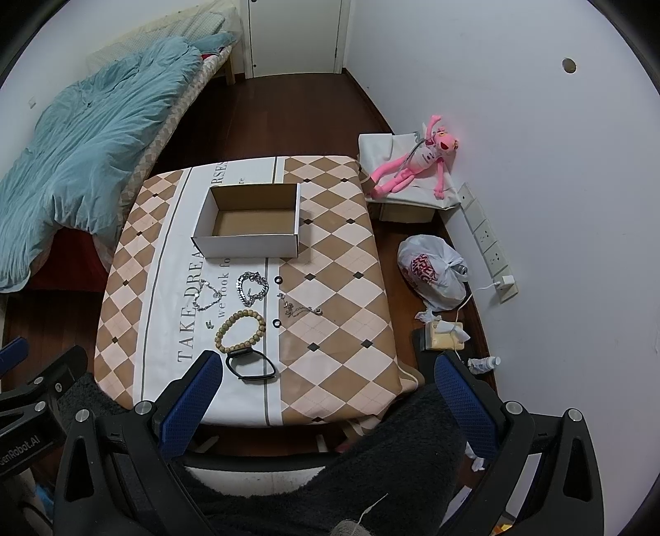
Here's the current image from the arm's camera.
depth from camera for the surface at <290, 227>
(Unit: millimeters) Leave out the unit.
470
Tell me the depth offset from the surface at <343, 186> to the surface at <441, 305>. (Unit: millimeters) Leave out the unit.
319
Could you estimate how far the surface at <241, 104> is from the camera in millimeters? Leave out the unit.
1496
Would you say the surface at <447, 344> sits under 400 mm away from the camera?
no
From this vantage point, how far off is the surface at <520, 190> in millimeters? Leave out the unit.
534
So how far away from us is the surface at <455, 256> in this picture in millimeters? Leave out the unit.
788
